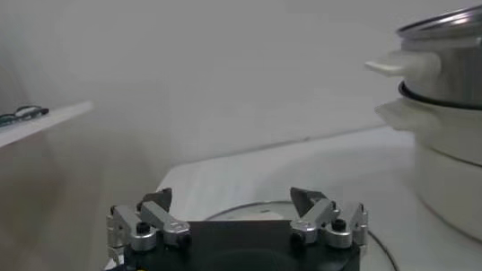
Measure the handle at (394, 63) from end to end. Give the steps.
Real size ~ 7.8 cm
Opposite edges: (367, 62), (441, 67)
Size in pixels = sqrt((441 - 367)**2 + (67 - 62)**2) = 74 px
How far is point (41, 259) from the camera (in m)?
0.884
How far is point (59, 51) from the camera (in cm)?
69.8
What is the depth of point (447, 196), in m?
0.312
